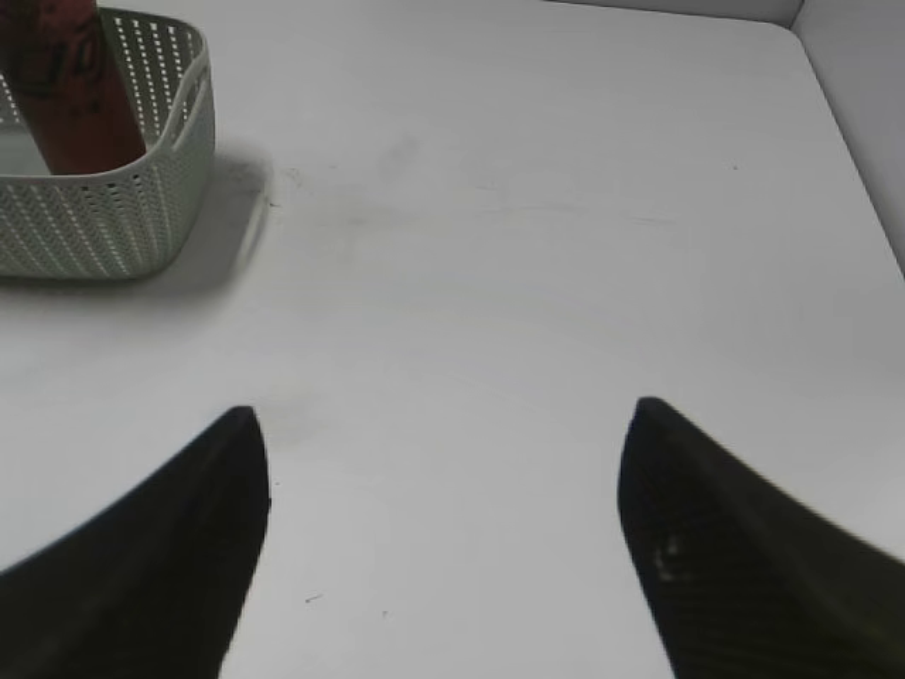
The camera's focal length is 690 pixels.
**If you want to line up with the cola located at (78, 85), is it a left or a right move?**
Left.

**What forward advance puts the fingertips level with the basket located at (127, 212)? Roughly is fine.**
23 cm.

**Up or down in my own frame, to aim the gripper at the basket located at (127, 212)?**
Down.

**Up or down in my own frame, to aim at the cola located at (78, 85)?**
Up.

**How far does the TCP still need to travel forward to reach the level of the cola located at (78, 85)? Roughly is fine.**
25 cm.

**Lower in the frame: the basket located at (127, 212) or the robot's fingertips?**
The robot's fingertips.

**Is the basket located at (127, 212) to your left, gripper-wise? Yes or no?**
Yes.

